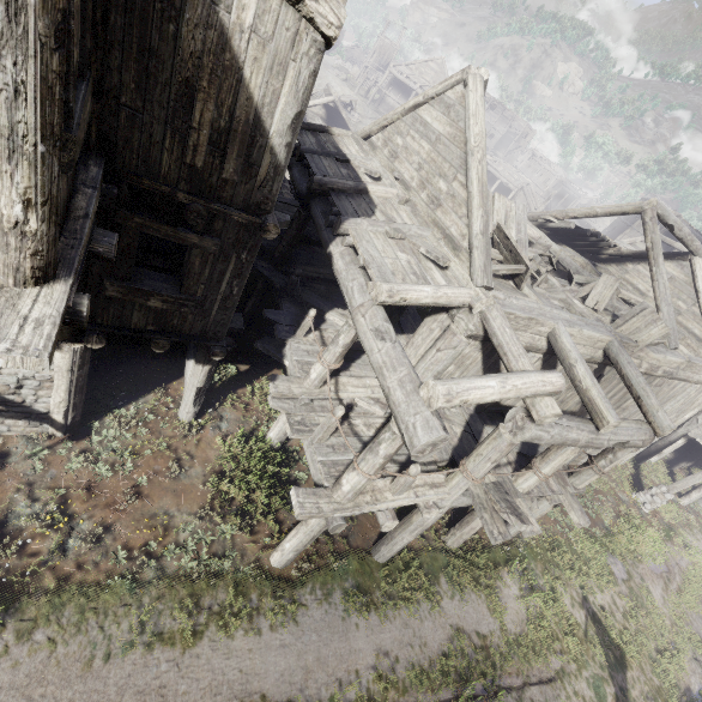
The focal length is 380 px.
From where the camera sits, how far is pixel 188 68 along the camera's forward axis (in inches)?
162

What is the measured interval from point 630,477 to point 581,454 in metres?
4.68

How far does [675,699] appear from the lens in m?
10.2

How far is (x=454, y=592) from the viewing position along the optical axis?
9182mm

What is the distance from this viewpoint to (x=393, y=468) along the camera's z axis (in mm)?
7538

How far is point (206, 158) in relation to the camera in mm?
4844

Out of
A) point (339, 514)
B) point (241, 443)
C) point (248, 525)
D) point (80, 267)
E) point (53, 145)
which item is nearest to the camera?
point (53, 145)

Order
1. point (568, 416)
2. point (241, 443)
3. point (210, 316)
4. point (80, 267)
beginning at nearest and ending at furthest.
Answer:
point (80, 267), point (210, 316), point (568, 416), point (241, 443)

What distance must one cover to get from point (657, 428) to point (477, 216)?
6265 mm

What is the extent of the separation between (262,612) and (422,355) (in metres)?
5.82

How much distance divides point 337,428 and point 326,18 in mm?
6399

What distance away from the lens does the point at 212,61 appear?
4127 millimetres

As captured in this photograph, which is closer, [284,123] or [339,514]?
[284,123]

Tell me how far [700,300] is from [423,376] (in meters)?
14.9

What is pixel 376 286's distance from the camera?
7005 millimetres

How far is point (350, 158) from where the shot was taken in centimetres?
1129

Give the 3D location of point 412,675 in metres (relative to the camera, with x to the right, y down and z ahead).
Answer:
(1.19, 6.21, 7.56)

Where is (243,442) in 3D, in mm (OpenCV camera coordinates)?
(-2575, 2189, 9312)

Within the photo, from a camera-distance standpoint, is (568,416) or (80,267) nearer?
(80,267)

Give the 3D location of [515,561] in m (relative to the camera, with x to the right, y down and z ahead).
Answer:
(4.36, 5.54, 10.29)

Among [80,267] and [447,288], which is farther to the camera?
[447,288]

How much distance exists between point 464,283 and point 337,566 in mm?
6565

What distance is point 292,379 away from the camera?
805 centimetres
